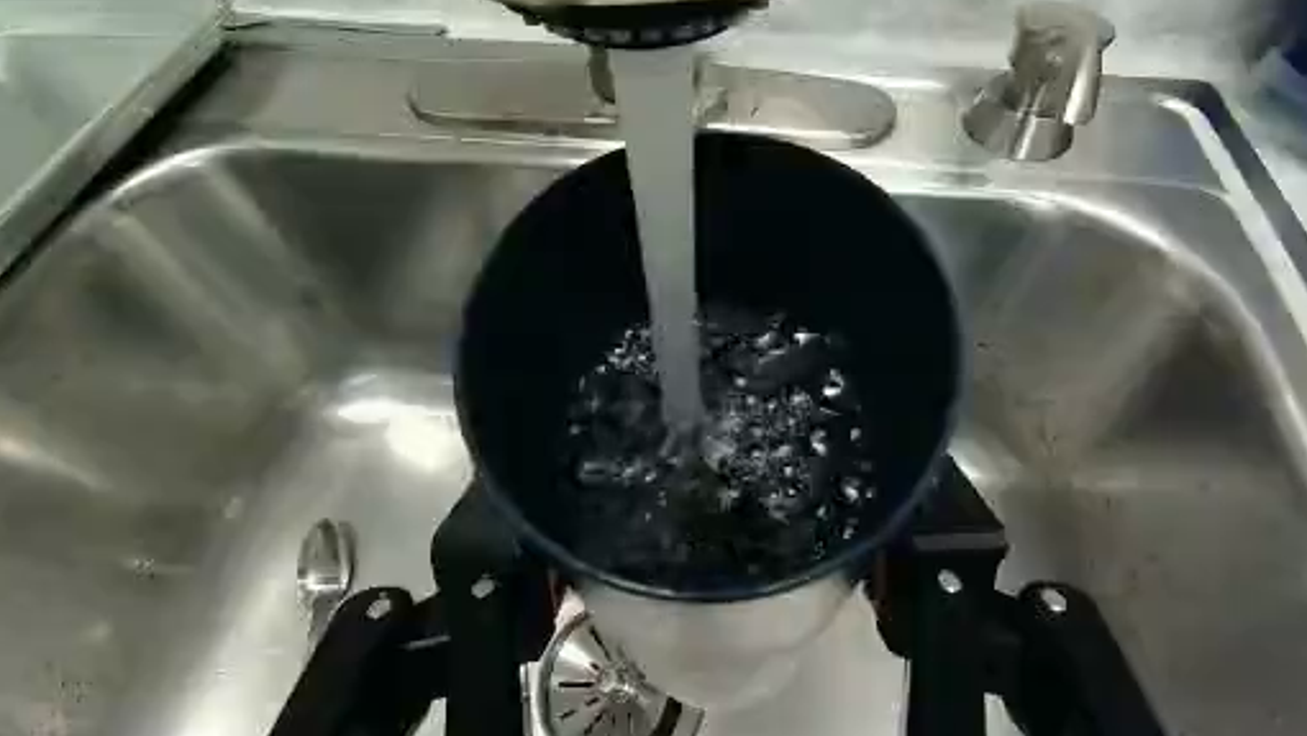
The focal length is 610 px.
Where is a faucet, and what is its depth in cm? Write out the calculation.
Location: (1031, 106)
Opposite edges: (1010, 64), (1093, 109)
Apparent size = sqrt((1093 - 1010)**2 + (109 - 64)**2) = 94 px
Real size ~ 4.3 cm
Distance from the camera = focal length * real size / apparent size = 610 * 4.3 / 94 = 27.9 cm
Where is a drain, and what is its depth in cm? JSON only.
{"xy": [616, 734], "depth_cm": 35.6}
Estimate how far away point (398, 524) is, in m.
0.411
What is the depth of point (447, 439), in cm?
44.3
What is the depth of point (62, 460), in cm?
29.4
